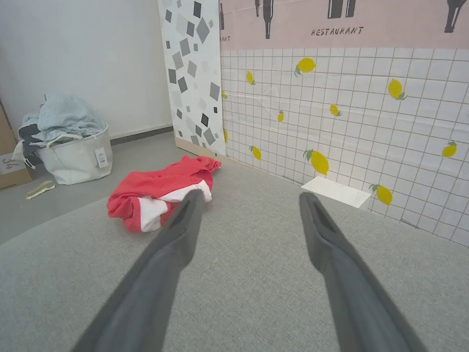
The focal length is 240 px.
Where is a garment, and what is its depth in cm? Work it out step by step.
Pixel: (156, 193)
Edge pixels: (107, 212), (212, 179)
Size in the image = √((212 - 107)² + (212 - 179)²) = 110 px
True size ≈ 16.3 cm
Depth = focal length × true size / size in the image = 240 × 16.3 / 110 = 35.6 cm
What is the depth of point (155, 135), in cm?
209.7
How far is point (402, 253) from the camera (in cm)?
30.0
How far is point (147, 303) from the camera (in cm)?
6.0
